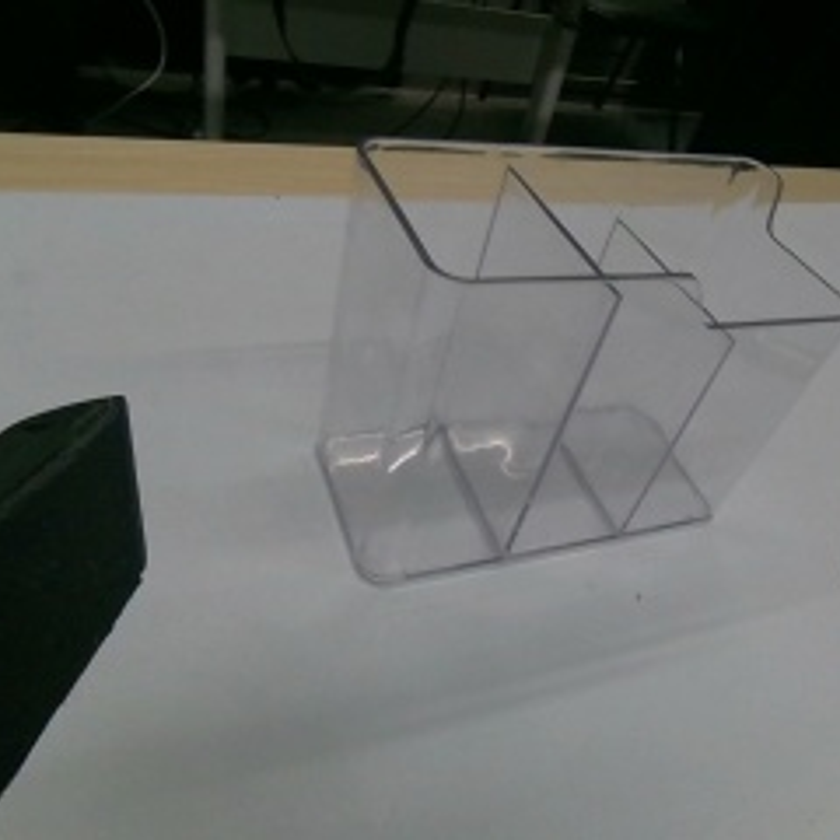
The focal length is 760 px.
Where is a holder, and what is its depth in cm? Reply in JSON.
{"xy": [589, 330], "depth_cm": 17.1}
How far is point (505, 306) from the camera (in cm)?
15.7
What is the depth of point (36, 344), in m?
0.252
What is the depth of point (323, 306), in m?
0.301
